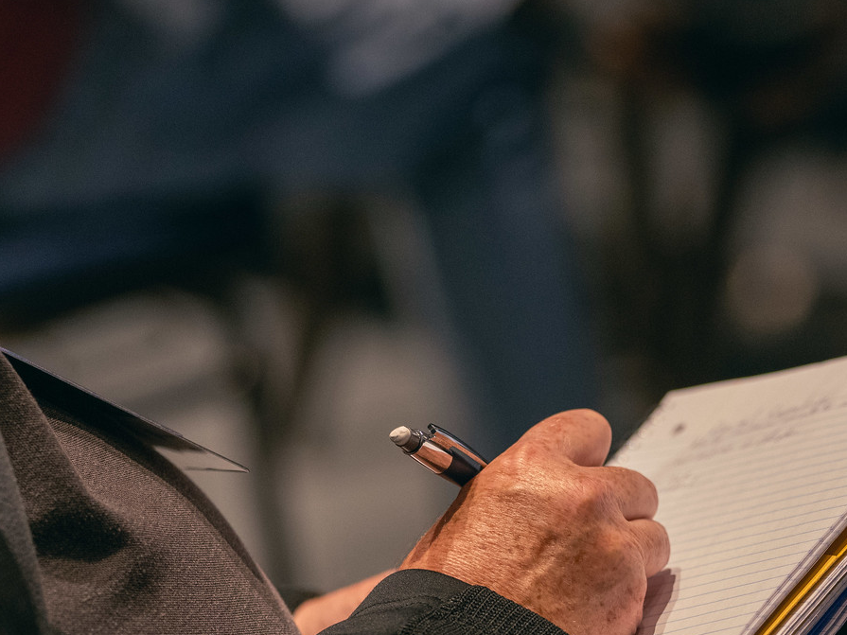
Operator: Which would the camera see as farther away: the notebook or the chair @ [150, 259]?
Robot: The chair.
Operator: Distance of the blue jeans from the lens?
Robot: Approximately 193 centimetres.
